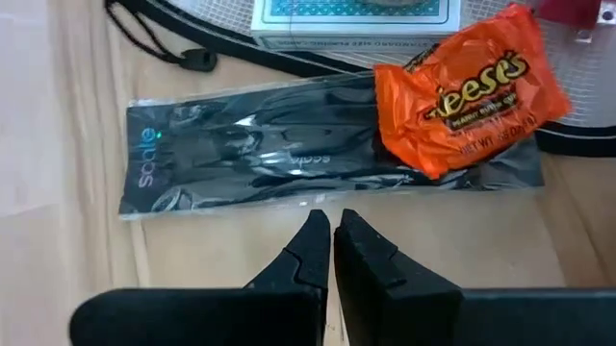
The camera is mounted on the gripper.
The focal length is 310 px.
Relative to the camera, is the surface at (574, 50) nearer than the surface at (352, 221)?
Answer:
no
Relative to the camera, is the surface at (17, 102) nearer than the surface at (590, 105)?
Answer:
no
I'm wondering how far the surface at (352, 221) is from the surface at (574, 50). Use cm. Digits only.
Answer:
13.2
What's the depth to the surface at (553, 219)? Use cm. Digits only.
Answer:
12.9
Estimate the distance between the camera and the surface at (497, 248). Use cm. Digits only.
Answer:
13.1
